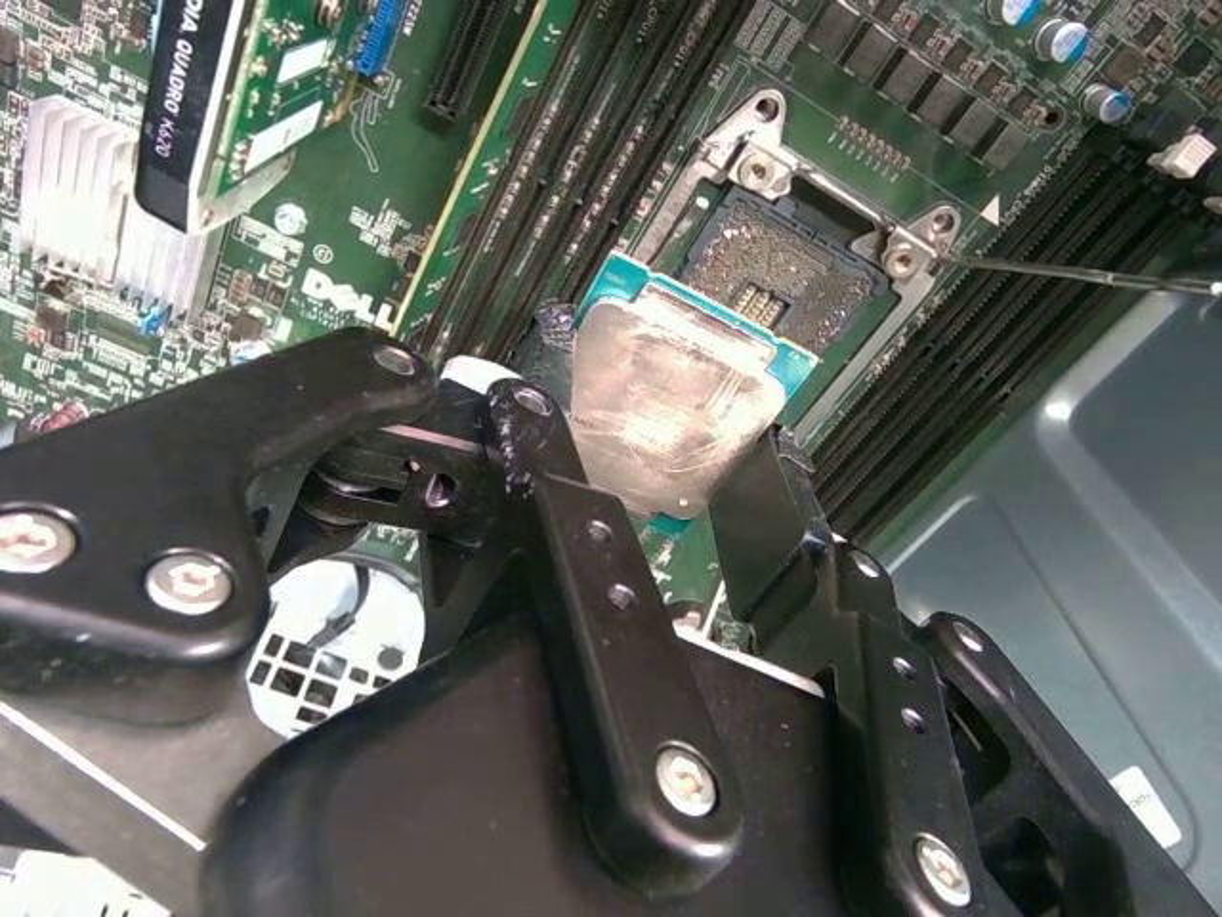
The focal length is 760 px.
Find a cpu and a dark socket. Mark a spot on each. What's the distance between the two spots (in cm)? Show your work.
Cpu: at (667, 400), depth: about 14.3 cm
Dark socket: at (804, 239), depth: about 19.6 cm
Gap in the image plane: about 6.0 cm
Depth gap = 19.6 - 14.3 = 5.3 cm
Total distance = sqrt(gap in the image plane^2 + depth gap^2) = sqrt(6.0^2 + 5.3^2) = 8.0 cm
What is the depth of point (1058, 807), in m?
0.09
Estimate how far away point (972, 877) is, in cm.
6.8
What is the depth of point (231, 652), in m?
0.06
